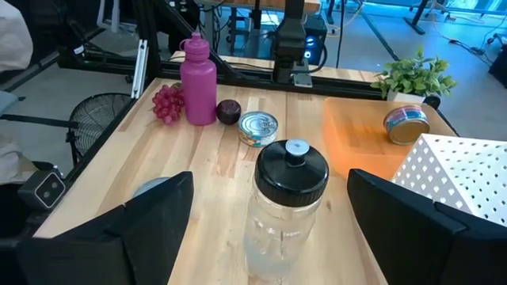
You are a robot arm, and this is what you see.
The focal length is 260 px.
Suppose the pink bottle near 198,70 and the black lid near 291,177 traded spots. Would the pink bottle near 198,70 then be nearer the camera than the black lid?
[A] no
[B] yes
[B] yes
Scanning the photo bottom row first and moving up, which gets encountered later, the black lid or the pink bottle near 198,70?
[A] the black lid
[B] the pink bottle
[B] the pink bottle
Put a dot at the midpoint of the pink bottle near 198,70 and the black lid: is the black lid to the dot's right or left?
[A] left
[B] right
[B] right
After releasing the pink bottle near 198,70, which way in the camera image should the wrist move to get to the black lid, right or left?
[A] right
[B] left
[A] right
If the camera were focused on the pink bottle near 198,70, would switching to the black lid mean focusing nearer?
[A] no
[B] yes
[B] yes
